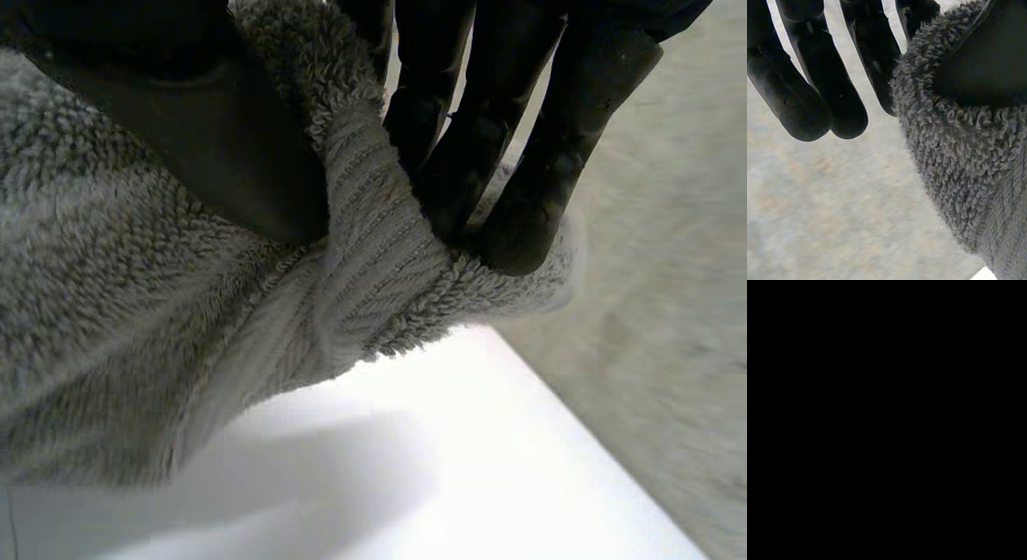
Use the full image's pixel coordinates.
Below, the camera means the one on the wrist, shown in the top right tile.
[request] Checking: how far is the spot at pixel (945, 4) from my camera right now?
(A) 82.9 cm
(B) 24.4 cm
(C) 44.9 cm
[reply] (A) 82.9 cm
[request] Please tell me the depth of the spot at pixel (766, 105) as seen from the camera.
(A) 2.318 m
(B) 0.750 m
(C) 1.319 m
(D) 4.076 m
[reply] (B) 0.750 m
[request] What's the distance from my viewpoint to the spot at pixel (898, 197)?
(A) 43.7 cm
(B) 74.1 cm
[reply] (B) 74.1 cm
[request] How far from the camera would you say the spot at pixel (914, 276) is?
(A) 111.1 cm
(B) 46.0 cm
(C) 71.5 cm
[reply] (C) 71.5 cm
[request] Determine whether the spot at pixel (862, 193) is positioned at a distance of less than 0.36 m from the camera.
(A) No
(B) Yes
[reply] (A) No
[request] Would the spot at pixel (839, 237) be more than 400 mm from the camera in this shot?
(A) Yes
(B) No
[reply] (A) Yes
